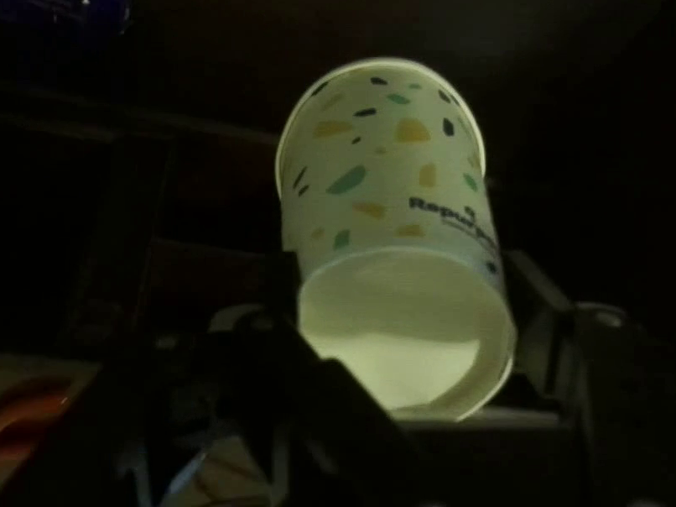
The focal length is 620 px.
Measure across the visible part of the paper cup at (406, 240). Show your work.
Real span ≈ 5.4 cm
Opposite edges: (298, 259), (493, 225)
Span in the image = sqrt((493 - 298)^2 + (259 - 225)^2) = 198 px
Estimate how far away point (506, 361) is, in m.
0.155
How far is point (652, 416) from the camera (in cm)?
8.9
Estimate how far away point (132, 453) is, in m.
0.089
